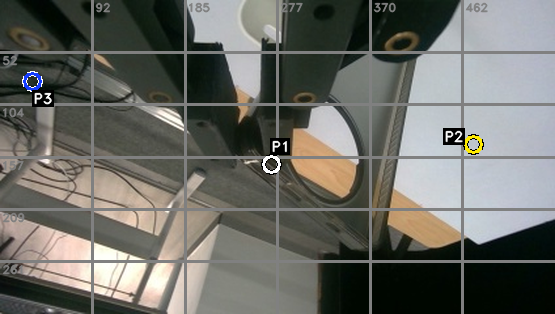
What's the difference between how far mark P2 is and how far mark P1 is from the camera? 12.7 inches
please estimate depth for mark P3 49.0 inches
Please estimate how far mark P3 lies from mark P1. 63.6 inches
